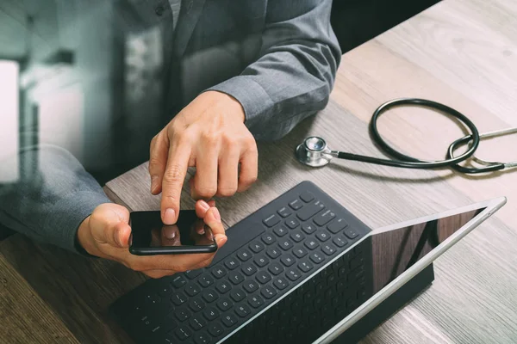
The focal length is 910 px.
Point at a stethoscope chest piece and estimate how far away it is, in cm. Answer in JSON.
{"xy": [314, 152], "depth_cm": 150.6}
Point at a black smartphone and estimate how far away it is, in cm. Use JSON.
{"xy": [170, 235], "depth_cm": 128.9}
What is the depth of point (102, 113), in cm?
175.9
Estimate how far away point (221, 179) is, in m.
1.400
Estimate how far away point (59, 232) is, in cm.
138.3
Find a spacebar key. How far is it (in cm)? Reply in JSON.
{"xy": [238, 239], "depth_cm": 141.7}
